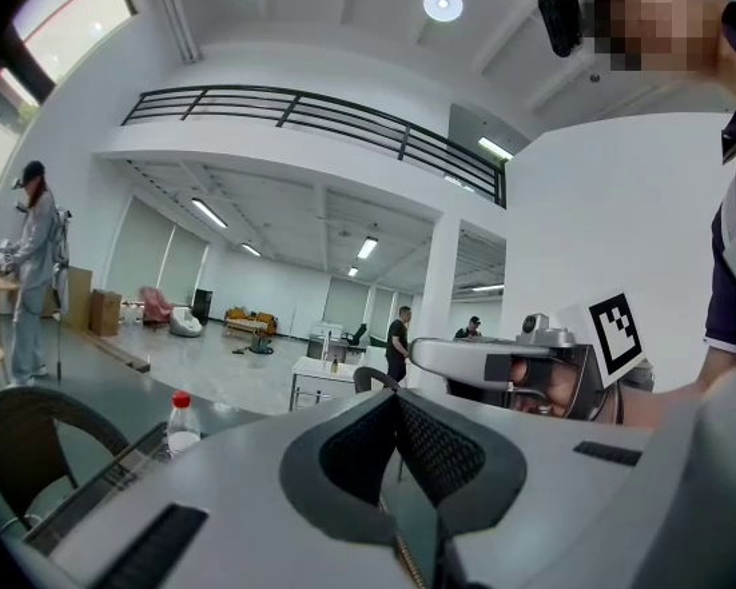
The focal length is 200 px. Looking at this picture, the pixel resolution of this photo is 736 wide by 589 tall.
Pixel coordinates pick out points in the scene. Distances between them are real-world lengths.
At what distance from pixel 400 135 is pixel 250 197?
230.8 centimetres

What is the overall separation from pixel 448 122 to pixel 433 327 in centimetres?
294.5

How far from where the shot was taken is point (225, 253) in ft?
16.642

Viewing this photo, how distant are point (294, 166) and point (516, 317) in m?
2.616

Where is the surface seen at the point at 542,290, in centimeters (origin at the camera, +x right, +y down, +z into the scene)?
(162.5, -3.3, 150.0)

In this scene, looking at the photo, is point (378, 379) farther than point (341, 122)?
No

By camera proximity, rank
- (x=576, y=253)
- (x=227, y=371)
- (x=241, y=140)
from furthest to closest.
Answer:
1. (x=227, y=371)
2. (x=241, y=140)
3. (x=576, y=253)

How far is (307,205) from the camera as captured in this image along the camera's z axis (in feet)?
8.920

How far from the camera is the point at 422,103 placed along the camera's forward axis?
2.209m

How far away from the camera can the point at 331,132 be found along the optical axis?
1.891 m

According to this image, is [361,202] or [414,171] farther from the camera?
[361,202]

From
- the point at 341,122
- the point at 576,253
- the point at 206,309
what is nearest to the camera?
the point at 576,253

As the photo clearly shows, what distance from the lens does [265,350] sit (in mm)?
4053

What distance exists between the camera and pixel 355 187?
6.023 feet

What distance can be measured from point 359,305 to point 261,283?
2755 mm

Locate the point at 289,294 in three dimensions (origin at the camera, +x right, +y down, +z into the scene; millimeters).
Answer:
(-2141, 3, 5395)

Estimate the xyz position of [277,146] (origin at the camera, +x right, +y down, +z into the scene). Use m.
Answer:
(-0.891, -1.394, 1.608)

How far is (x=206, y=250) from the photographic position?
4912mm

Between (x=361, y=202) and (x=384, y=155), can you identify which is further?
(x=361, y=202)

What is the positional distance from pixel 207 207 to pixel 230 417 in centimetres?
310.3

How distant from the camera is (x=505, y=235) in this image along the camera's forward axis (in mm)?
2022

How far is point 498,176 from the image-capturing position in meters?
2.240

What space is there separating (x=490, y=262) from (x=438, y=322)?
239.8cm
